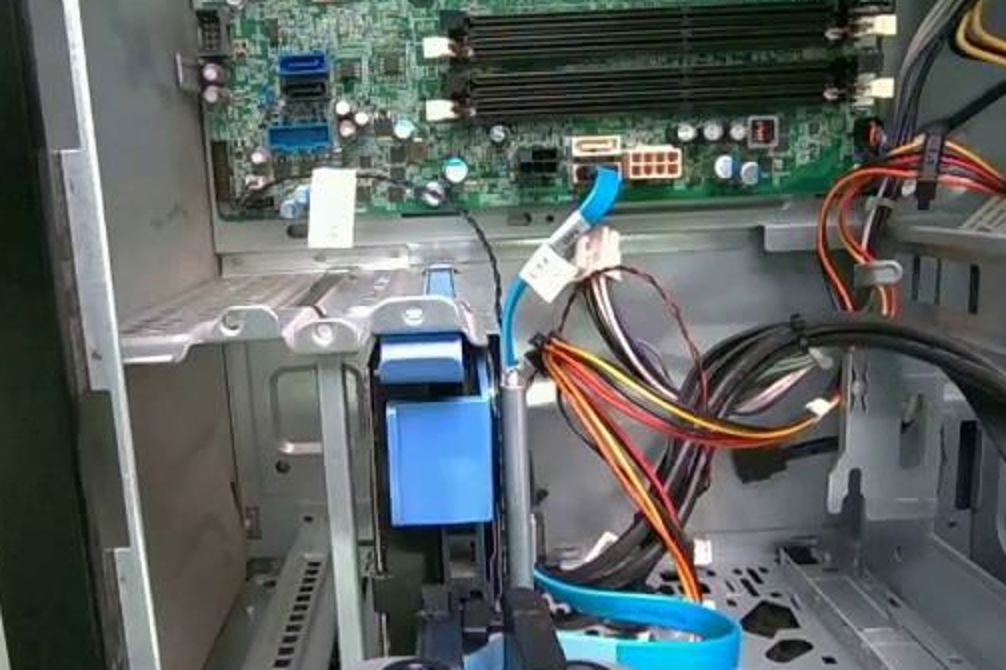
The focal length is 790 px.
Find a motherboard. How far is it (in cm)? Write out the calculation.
Location: (489, 15)
Edge pixels: (199, 22), (877, 22)
Span in pixels = 877 - 199 = 678 px
Physical span ~ 23.3 cm
Depth = focal length * physical span / span in pixels = 790 * 23.3 / 678 = 27.1 cm
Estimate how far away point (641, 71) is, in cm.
27.9
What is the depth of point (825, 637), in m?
0.273
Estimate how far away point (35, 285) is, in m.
0.139
